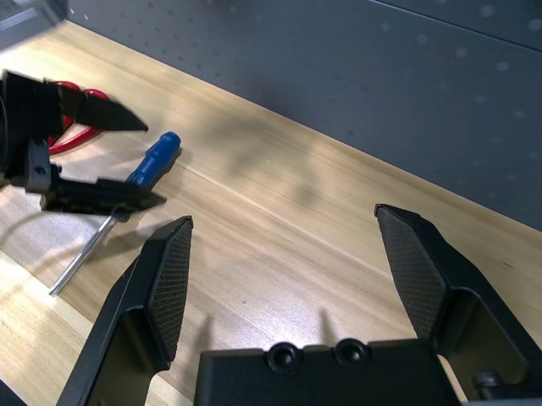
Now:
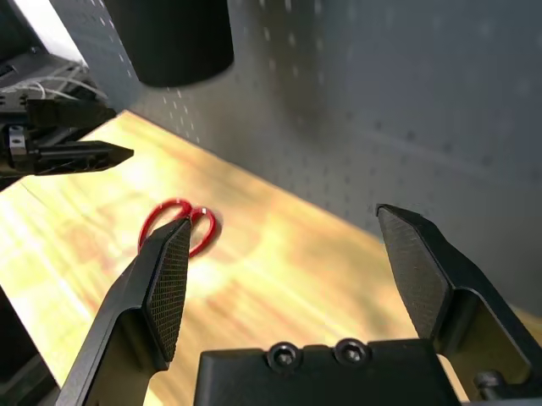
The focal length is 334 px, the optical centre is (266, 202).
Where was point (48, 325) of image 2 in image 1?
out of view
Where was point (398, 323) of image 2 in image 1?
[323, 194]
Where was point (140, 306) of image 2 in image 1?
on the gripper
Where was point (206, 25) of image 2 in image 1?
out of view
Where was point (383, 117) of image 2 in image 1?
out of view
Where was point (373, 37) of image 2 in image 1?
out of view
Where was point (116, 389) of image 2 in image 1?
on the gripper
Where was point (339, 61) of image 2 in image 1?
out of view
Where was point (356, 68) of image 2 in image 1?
out of view
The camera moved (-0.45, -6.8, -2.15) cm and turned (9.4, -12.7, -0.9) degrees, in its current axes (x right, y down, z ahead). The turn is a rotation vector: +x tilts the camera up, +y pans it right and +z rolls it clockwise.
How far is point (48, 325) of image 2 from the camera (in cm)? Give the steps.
In image 1: out of view, so can't triangulate
Estimated depth ≈ 32.2 cm
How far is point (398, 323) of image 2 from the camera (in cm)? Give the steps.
In image 1: (323, 194)
Lens distortion: small
Corrected for the turn = (323, 194) rotated by (-9.4, 12.7, 0.9) degrees = (404, 252)
Disparity in y = 252 − 323 = -71 px
Pixels from centre = 252 − 202 = 50 px
Depth = (focal length × move down − pixels from centre × move ahead) / disparity = (334 × (-6.8) − 50 × (-2.15)) / (-71) = (-2271.2 − (-107.5)) / (-71) = -2163.7 / (-71) = 30.5 cm
